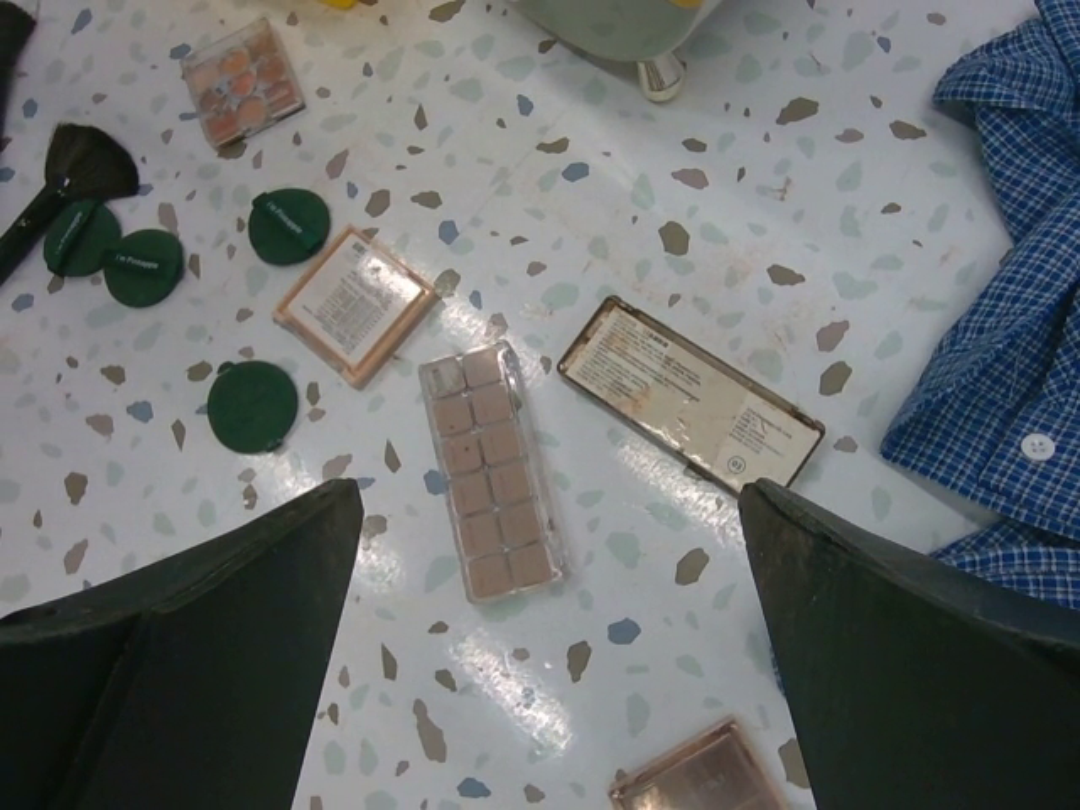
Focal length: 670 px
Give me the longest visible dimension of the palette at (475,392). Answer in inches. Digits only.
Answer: 5.0
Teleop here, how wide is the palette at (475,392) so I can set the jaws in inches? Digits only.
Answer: 1.9
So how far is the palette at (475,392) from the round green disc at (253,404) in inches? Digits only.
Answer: 5.1
